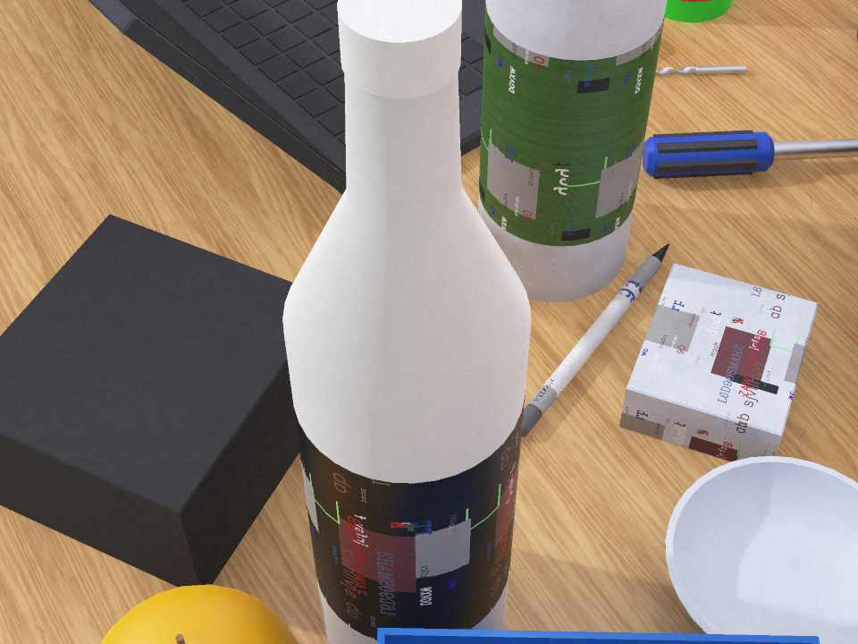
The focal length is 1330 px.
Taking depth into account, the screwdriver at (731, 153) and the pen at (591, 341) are 5.7 in apart.
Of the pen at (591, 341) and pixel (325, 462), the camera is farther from the pen at (591, 341).
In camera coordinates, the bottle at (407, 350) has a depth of 14.7 in.
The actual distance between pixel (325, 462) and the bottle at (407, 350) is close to 2.6 in.
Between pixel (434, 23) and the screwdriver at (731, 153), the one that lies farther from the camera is the screwdriver at (731, 153).
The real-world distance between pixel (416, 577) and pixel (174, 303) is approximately 7.1 in.
